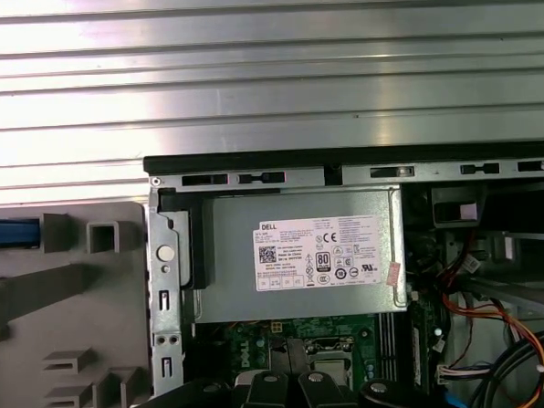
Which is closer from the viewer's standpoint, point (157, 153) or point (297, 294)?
point (297, 294)

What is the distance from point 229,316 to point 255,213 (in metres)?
0.065

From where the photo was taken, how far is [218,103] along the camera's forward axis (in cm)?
38.6

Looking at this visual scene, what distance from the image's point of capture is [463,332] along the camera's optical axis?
361 millimetres

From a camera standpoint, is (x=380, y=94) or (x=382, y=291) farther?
(x=380, y=94)

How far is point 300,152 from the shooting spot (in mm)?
214

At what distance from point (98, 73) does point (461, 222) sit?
37.4 centimetres

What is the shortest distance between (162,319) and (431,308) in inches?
10.89

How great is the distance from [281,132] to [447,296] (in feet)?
0.792

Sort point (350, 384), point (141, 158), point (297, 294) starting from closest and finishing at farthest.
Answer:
point (297, 294) → point (350, 384) → point (141, 158)

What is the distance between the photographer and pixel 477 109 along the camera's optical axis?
1.299ft

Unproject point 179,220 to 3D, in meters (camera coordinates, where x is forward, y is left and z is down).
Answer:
(0.207, 0.053, 0.009)

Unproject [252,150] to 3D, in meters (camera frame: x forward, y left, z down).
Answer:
(0.384, 0.021, -0.057)

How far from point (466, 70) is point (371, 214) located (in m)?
0.278

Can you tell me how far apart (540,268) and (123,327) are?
0.436 meters

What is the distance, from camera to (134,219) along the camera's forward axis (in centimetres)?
37.1

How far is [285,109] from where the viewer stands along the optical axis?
1.273 feet

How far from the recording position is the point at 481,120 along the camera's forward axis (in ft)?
1.297

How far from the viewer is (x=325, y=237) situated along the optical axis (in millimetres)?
222

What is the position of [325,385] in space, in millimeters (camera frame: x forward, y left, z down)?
(107, -16, 54)

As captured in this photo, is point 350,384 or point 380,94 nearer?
point 350,384

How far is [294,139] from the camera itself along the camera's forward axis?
15.22 inches

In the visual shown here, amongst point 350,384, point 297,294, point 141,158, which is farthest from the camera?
point 141,158
